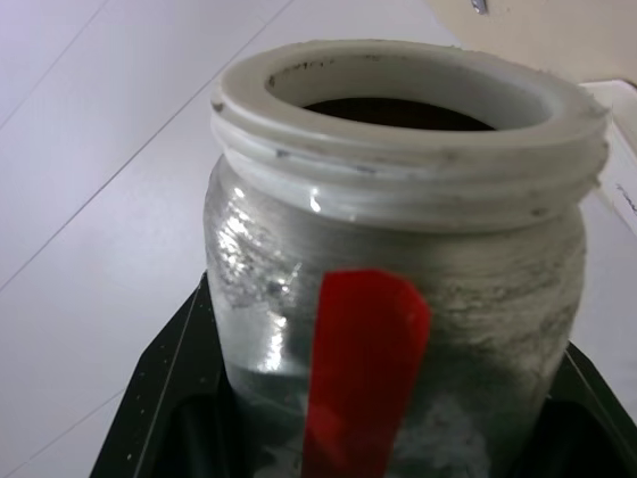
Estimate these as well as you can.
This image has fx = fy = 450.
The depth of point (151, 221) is 78 centimetres.
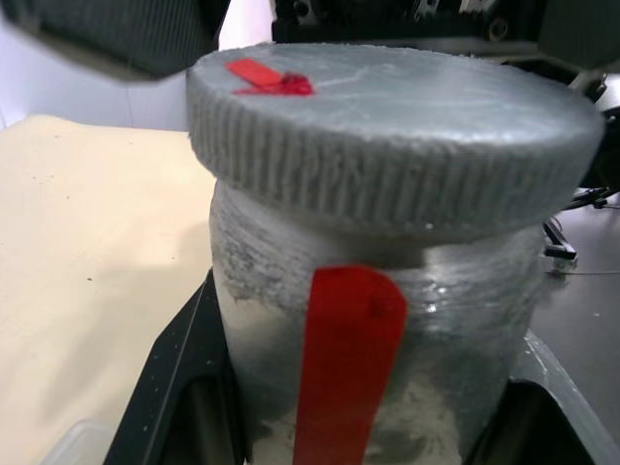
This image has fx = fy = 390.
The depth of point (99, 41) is 7 centimetres.
